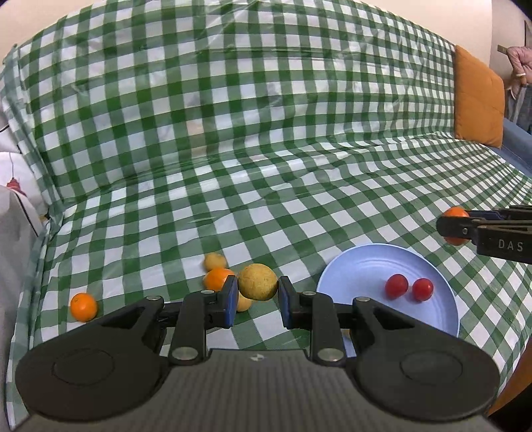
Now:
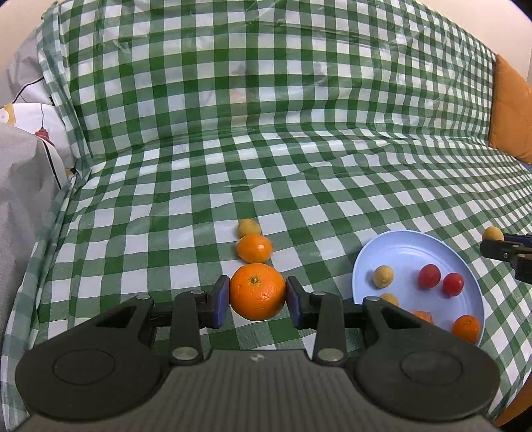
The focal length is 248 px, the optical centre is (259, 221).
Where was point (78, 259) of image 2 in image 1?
[62, 306]
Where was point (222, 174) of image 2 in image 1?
[187, 209]
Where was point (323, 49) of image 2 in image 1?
[276, 68]
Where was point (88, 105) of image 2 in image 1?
[54, 151]
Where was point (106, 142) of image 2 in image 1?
[74, 185]
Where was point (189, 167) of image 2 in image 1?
[154, 205]
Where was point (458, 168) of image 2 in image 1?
[423, 167]
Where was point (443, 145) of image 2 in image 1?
[406, 146]
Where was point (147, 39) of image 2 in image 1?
[102, 80]
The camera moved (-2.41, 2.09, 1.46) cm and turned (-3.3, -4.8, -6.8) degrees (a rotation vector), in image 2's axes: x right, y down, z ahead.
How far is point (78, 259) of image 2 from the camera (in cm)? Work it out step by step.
Same point in image 1: (62, 306)
Lens distortion: too large to triangulate
Estimated depth ≈ 26.9 cm
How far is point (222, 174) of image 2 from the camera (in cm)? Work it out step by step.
Same point in image 1: (187, 209)
Lens distortion: small
Corrected for the turn = (187, 209) rotated by (3.3, 4.8, 6.8) degrees = (211, 188)
Disparity in y = 188 - 174 = 14 px
Pixels from centre = 188 - 221 = -33 px
Depth = (focal length · move down - pixels from centre · move ahead) / disparity = (248 · 2.09 - (-33) · 1.46) / 14 = (518.32 - (-48.18)) / 14 = 566.5 / 14 = 40.5 cm
